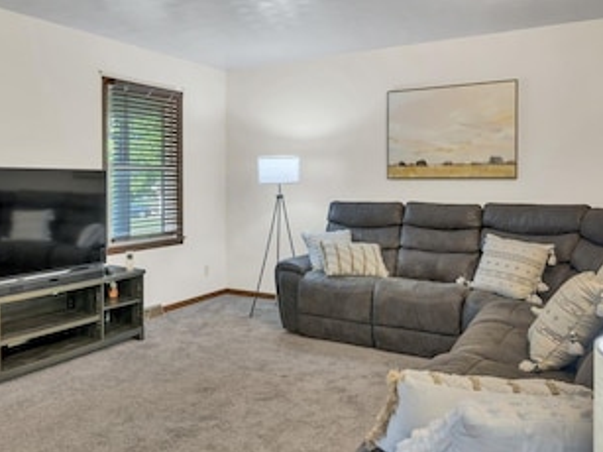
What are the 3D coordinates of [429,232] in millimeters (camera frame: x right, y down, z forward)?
(1022, 39, 4915)

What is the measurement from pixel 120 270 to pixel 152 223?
0.85 m

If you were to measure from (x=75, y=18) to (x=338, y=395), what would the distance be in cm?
312

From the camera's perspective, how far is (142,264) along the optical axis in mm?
4927

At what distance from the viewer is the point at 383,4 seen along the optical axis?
386 cm

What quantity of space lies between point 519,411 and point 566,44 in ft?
13.6

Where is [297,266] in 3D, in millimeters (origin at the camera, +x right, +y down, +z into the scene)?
(-59, 317, 4752)

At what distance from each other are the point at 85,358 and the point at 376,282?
2198mm

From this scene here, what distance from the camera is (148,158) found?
5006 mm

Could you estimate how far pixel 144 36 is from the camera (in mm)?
4425

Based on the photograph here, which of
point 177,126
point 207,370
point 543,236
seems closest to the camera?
point 207,370

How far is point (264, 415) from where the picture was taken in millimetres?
3110

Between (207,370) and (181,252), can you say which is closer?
(207,370)

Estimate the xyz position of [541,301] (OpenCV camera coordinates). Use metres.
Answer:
(1.56, 0.48, 4.09)

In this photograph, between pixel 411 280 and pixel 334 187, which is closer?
pixel 411 280

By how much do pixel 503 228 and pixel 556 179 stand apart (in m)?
0.62

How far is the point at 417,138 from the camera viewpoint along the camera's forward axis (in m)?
5.19

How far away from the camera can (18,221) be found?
354cm

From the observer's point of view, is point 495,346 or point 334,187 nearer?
point 495,346

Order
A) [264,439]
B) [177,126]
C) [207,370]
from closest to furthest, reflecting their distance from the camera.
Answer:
[264,439] → [207,370] → [177,126]

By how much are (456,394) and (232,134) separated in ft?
16.0

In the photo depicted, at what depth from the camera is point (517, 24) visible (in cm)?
456

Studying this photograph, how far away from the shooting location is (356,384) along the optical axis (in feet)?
11.8
